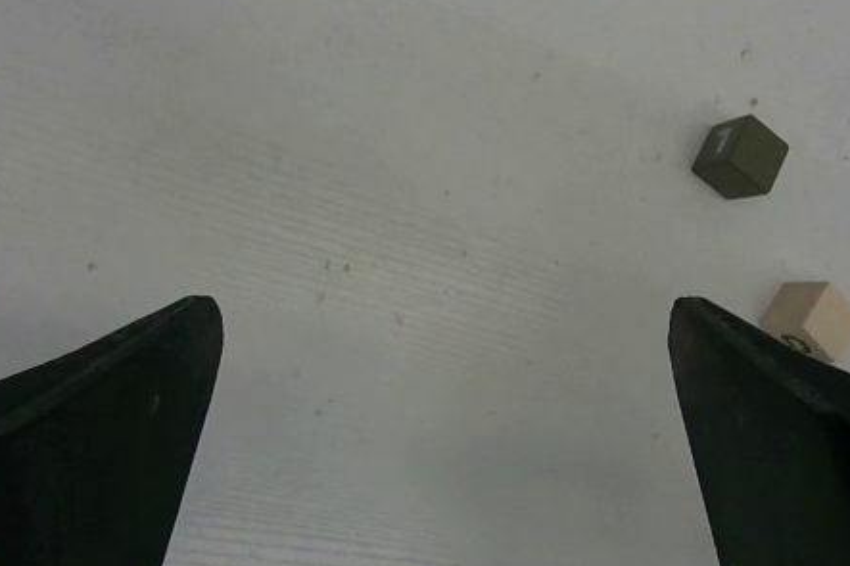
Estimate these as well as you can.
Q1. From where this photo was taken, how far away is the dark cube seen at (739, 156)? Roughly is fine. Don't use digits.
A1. Thirty-six centimetres

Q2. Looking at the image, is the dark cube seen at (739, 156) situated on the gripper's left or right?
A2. Right

